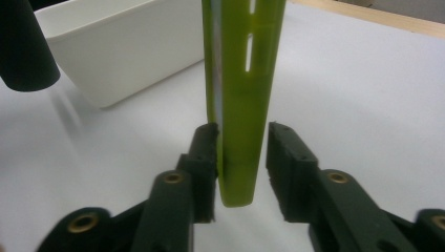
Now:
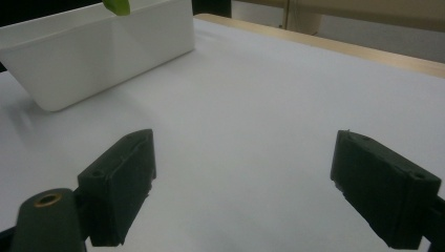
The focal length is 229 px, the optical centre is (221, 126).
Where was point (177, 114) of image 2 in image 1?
hidden
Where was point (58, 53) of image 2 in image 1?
[109, 41]
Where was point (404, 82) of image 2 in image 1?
out of view
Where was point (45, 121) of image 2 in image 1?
[94, 119]
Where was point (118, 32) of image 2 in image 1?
[176, 13]
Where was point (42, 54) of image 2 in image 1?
[92, 43]
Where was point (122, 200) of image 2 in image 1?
on the gripper
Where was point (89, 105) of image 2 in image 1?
[141, 102]
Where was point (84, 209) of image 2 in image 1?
on the gripper
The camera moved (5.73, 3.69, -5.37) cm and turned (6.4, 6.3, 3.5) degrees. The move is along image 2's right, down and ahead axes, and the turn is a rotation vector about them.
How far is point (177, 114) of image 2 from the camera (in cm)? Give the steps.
Match in image 1: hidden, so can't triangulate
Depth ≈ 28.5 cm
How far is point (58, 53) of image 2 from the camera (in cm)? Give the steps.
Match in image 1: (109, 41)
Lens distortion: small
With the camera's turn undone = (109, 41) rotated by (-6.4, -6.3, -3.5) degrees = (76, 73)
Shift in y = 73 - 53 = 20 px
Pixels from centre = 73 - 126 = -53 px
Depth = (focal length * move down - pixels from centre * move ahead) / shift = (229 * 3.69 - (-53) * (-5.37)) / 20 = (845.01 - 284.61) / 20 = 560.4 / 20 = 28.0 cm
